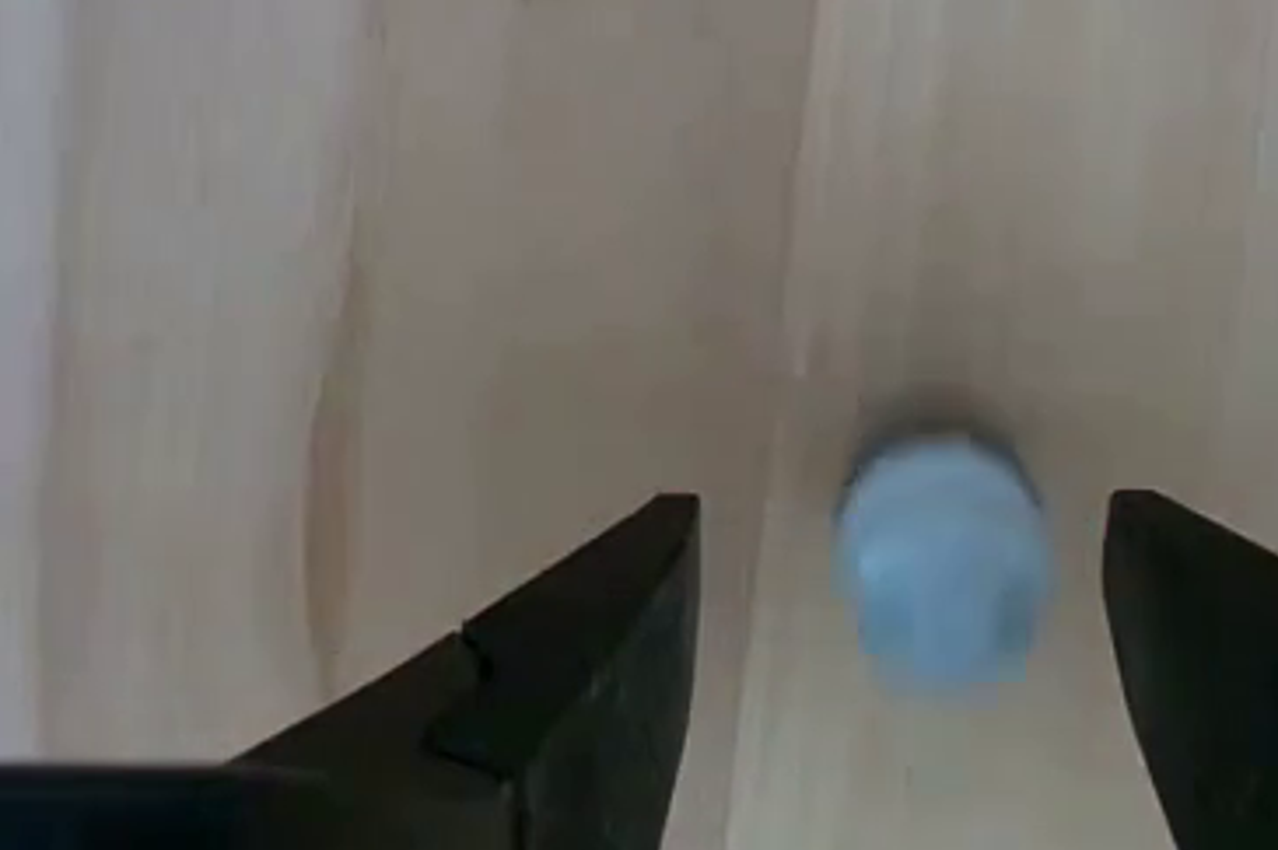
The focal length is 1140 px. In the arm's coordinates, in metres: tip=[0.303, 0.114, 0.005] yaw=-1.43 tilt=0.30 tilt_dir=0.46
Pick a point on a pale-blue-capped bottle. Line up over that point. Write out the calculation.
Pale-blue-capped bottle: at (936, 554)
Spot straight below the gripper: (916, 543)
Error right in the image ≈ 0.001 m
Error up in the image ≈ 0.003 m
Image right, in the arm's axes = (cos(yaw), sin(yaw)) = (cos(-1.43), sin(-1.43)) = (0.140, -0.990)
Image up, in the arm's axes = (-sin(yaw), cos(yaw)) = (0.990, 0.140)
Move = error right × image right + error up × image up = 0.001 × (0.140, -0.990) + 0.003 × (0.990, 0.140) = (0.003, -0.001) m
Target = tip + move = (0.303, 0.114) + (0.003, -0.001) = (0.306, 0.113) m
Length of the move = √(0.003² + (-0.001)²) = 0.003 m
Lined up before moving (within 0.02 m)? 0.003 < 0.02, so yes
